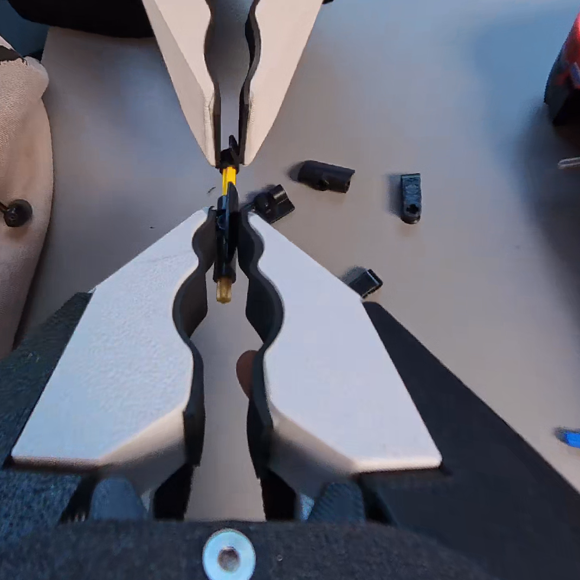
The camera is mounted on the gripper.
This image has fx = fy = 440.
1. Let me know the depth of the point at (271, 136). Answer in metres. Digits only.
0.228
2. Is the point at (6, 61) in front of the point at (93, 8), as seen from the camera? Return a boolean.
True
3. Estimate depth: the point at (521, 201). Answer in metres. Digits only.
0.199
4. Does the point at (236, 412) lie beyond 0.11 metres of the camera? Return a boolean.
True
5. From this vantage point, how far off is the point at (29, 477), in metres? Digits only.
0.059
6. Depth reading at the point at (134, 201), in metres? Digits only.
0.233
